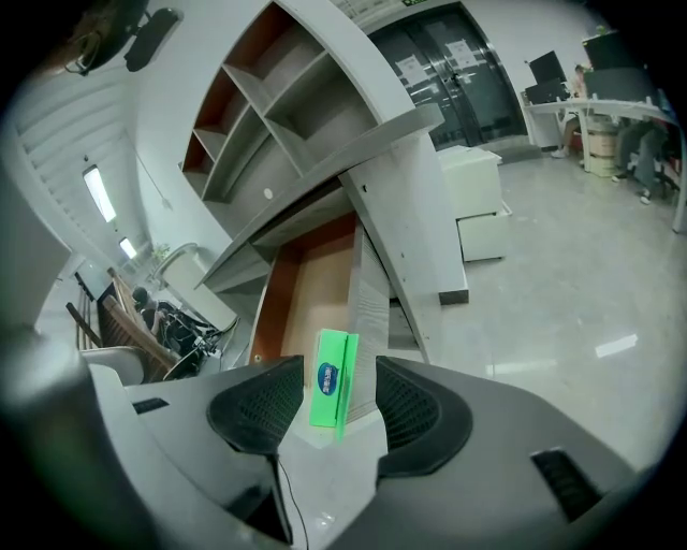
At what distance from the camera does the surface at (286, 329) appear? Answer in meters. -> Its depth is about 0.275 metres.
For the surface at (222, 306) and the surface at (363, 277), whose distance to the camera is larger? -> The surface at (222, 306) is the farther one.
What's the camera depth reading for the surface at (246, 262)? Answer in meters. -> Maybe 0.310 metres.
Which is closer to the camera if you compare the surface at (442, 214) and the surface at (471, 339)? -> the surface at (442, 214)
